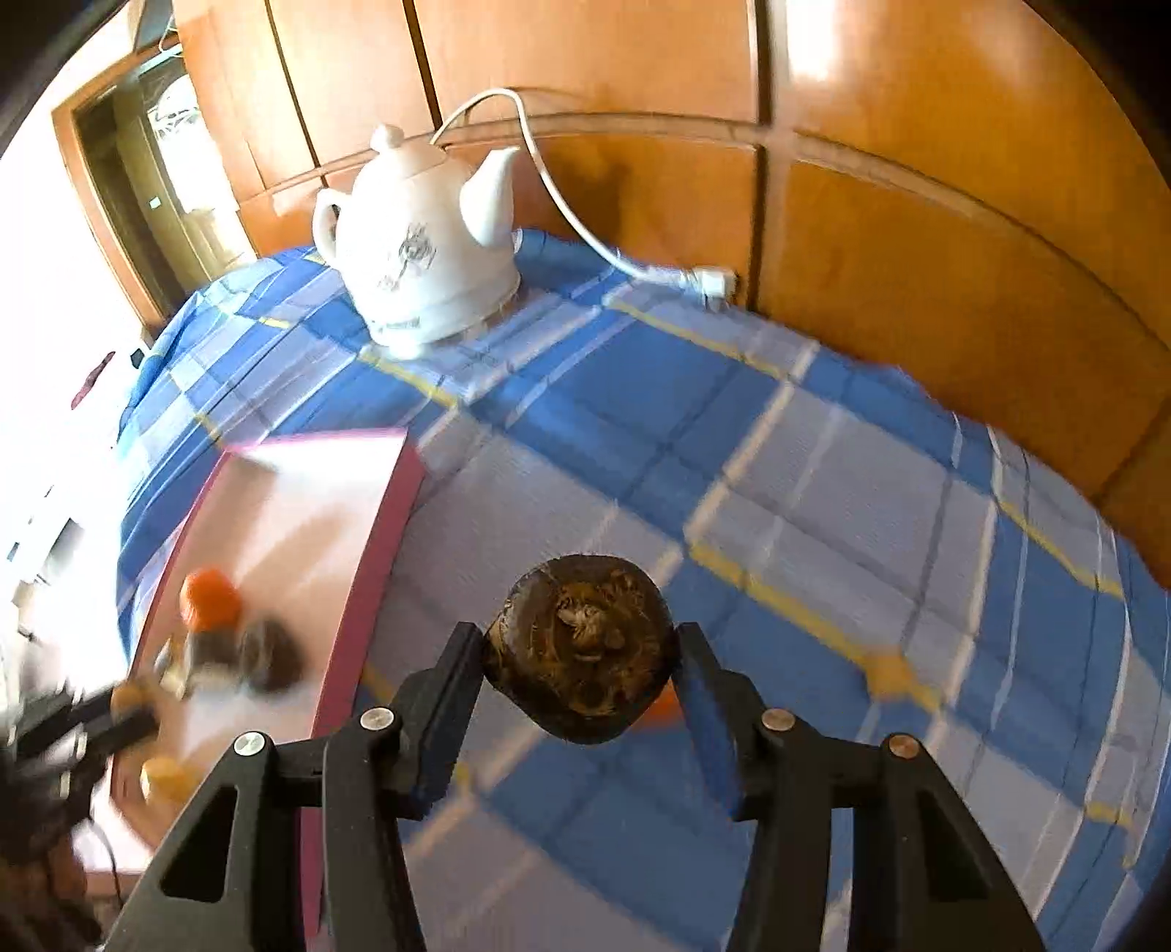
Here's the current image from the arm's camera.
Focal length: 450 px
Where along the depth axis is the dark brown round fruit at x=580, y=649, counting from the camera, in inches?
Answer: It's roughly 3.9 inches from the lens.
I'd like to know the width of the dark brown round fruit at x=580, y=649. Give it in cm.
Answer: 4.5 centimeters, roughly.
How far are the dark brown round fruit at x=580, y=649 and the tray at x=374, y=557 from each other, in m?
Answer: Roughly 0.156 meters.
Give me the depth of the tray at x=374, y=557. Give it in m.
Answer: Maybe 0.214 meters.
